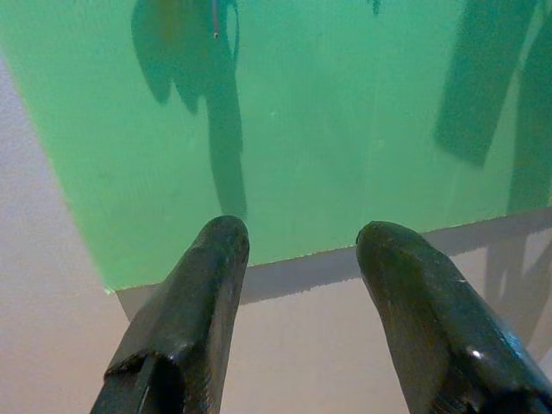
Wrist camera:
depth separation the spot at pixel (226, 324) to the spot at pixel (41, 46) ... 10.3 centimetres
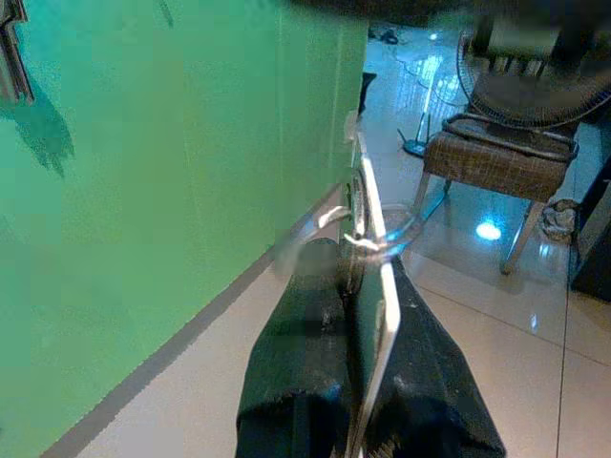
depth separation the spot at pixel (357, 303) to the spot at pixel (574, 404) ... 64.1 centimetres
